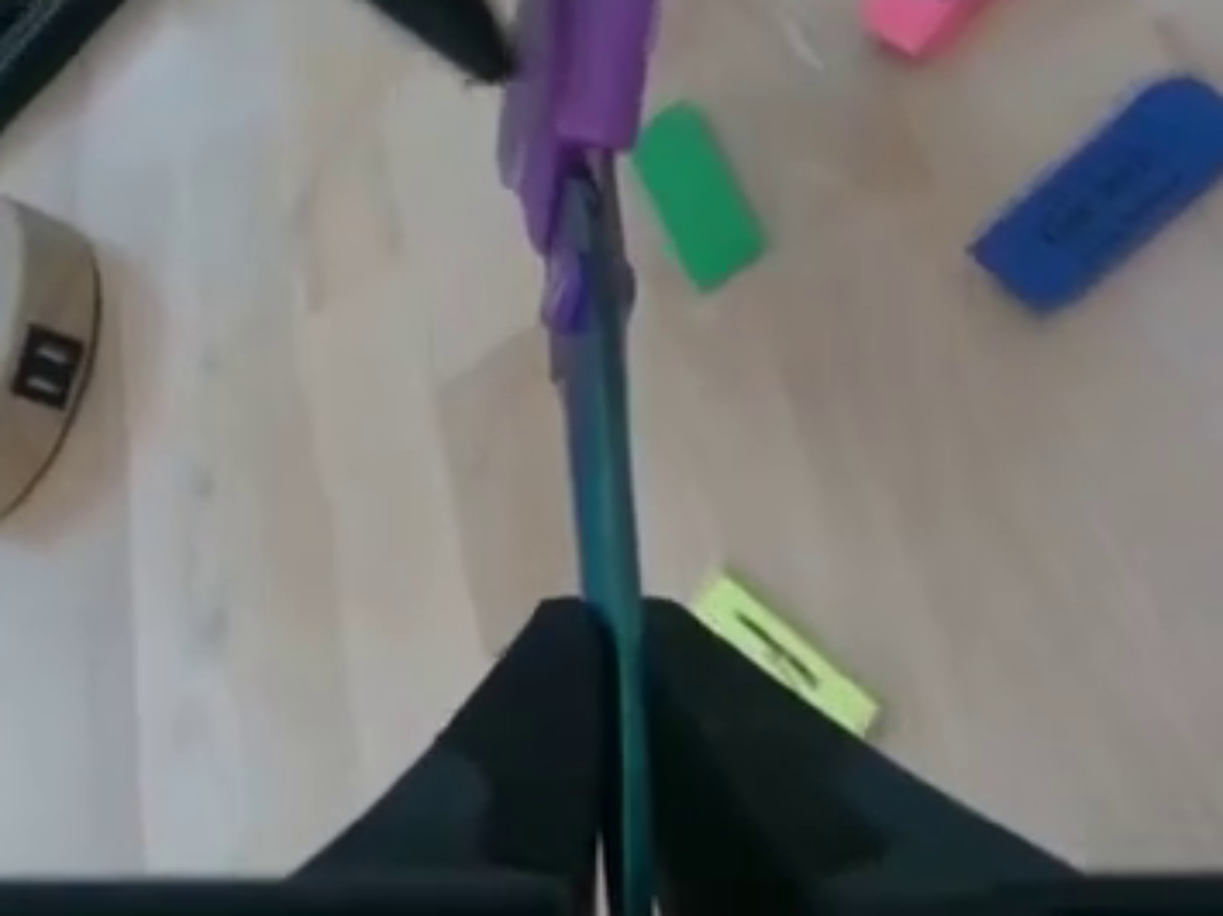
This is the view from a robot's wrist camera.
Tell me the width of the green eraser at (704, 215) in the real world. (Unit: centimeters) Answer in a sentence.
My estimate is 1.9 centimetres.

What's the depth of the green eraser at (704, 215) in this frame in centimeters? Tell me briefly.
Maybe 26.5 centimetres.

